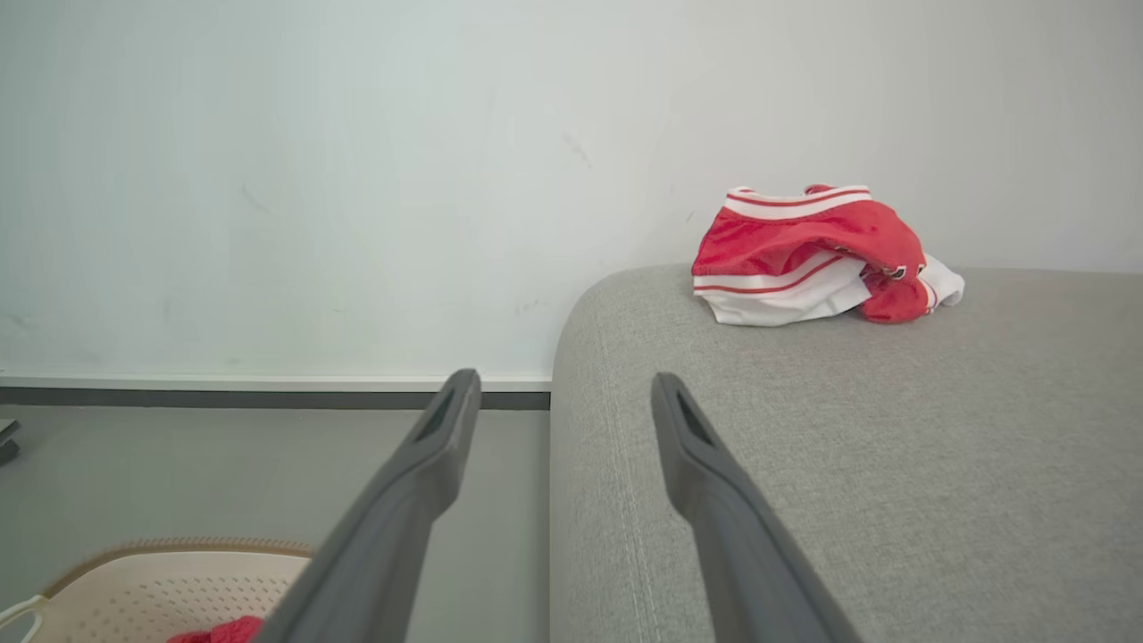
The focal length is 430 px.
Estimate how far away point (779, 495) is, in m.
0.221
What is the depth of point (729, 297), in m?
0.338
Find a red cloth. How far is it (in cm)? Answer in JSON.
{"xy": [747, 230], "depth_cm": 35.1}
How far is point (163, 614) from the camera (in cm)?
41.8
